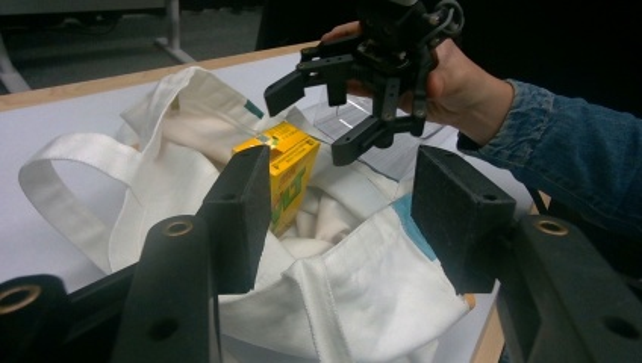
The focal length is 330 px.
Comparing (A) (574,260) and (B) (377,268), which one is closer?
(A) (574,260)

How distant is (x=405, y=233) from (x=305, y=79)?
159mm

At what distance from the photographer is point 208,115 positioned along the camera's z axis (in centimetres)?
32.9

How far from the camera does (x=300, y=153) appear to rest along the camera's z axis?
25.5cm

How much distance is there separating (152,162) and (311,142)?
0.395 feet

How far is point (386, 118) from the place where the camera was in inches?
9.71

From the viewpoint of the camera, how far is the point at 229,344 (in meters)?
0.240

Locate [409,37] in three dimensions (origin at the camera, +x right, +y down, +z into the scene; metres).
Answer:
(0.064, -0.106, 0.239)

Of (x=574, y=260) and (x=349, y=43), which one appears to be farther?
(x=349, y=43)

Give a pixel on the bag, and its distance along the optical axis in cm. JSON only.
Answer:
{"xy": [356, 295], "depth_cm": 21.3}

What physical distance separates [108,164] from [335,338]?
0.163 metres

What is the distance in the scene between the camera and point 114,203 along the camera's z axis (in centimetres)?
30.4

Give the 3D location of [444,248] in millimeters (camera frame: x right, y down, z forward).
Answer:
(35, 19, 94)

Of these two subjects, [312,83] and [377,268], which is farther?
[312,83]

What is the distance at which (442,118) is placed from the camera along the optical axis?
1.041ft

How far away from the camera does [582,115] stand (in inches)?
11.83

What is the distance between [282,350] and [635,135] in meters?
0.349

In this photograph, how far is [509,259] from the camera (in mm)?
75

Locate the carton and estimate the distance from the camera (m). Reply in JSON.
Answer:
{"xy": [292, 162], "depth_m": 0.245}
